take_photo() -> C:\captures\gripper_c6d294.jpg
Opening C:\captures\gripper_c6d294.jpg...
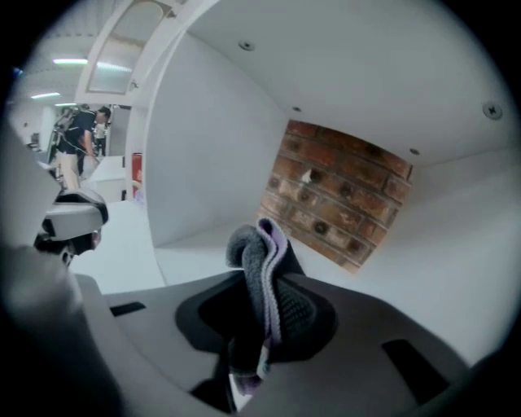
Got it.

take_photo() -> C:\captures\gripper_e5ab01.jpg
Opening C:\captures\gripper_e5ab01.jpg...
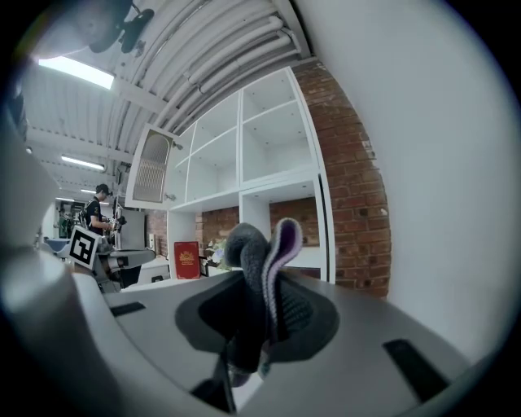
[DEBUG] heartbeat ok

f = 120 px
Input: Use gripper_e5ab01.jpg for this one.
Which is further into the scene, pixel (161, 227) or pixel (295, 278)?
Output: pixel (161, 227)
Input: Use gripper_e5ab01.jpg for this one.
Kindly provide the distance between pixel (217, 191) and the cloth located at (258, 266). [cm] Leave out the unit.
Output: 86.1
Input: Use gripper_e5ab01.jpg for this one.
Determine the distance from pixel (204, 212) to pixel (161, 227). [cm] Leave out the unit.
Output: 115.5
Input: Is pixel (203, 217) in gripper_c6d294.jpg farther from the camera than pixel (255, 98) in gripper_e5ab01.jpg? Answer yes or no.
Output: no
